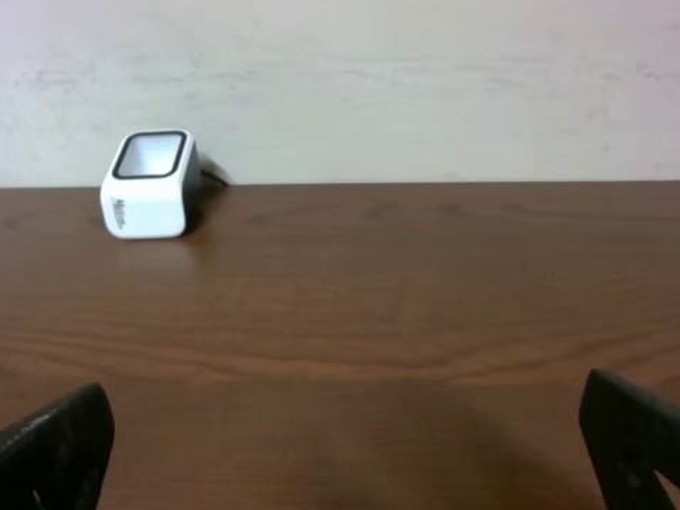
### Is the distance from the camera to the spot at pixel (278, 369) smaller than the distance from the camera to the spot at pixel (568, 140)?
yes

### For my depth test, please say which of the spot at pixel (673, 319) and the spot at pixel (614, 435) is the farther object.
spot at pixel (673, 319)

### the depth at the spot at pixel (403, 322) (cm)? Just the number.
36.9

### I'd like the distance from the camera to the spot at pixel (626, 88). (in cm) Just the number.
52.8

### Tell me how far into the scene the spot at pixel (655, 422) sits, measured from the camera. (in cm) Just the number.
7.3

